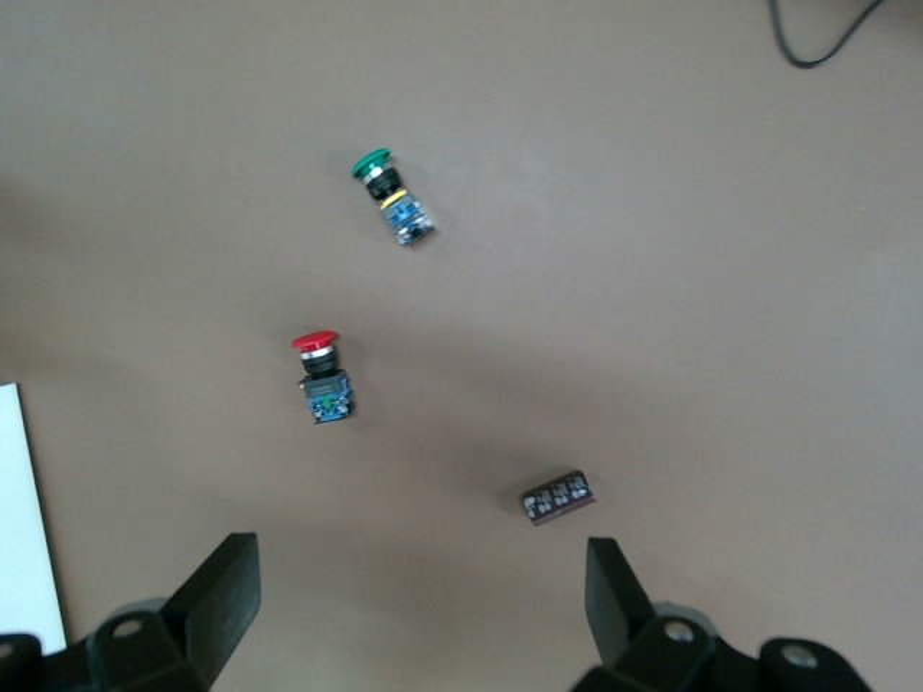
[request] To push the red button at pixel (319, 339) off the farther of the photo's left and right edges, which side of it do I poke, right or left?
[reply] left
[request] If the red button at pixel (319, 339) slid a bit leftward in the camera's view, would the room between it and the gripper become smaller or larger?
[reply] larger
